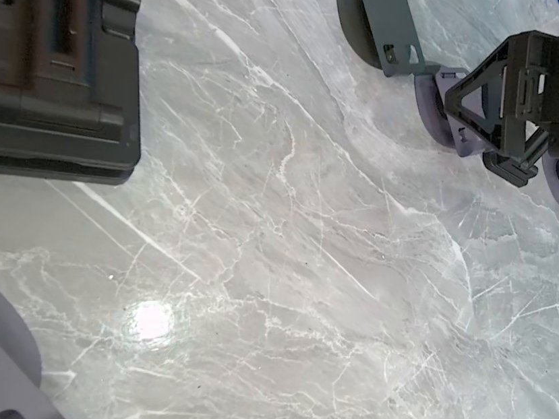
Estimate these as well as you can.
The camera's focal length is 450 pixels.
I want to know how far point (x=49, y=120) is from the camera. 21.8 centimeters
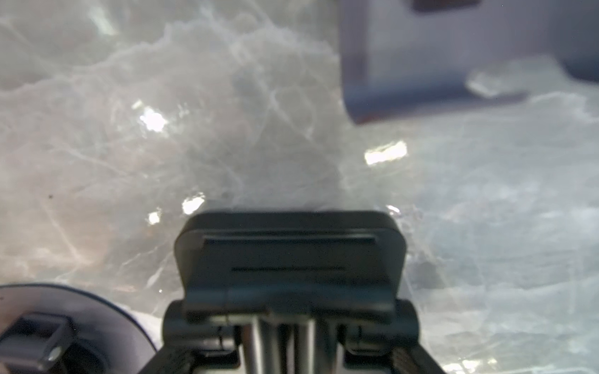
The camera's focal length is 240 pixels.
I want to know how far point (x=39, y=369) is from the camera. 8.1 centimeters
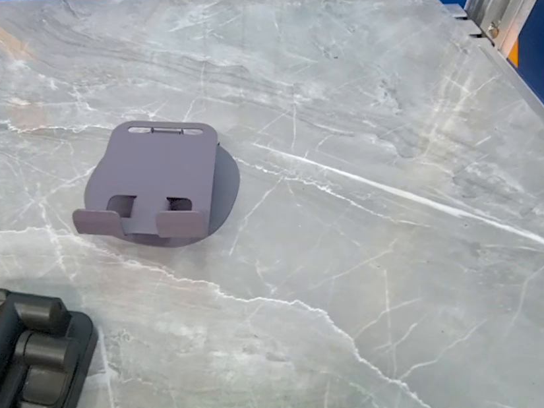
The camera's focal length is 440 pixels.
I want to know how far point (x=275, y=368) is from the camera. 18.5 centimeters
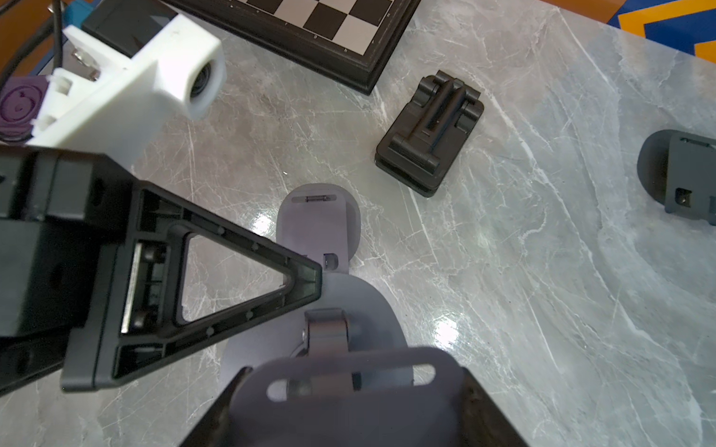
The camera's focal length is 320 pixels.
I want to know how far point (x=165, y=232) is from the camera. 11.7 centimeters
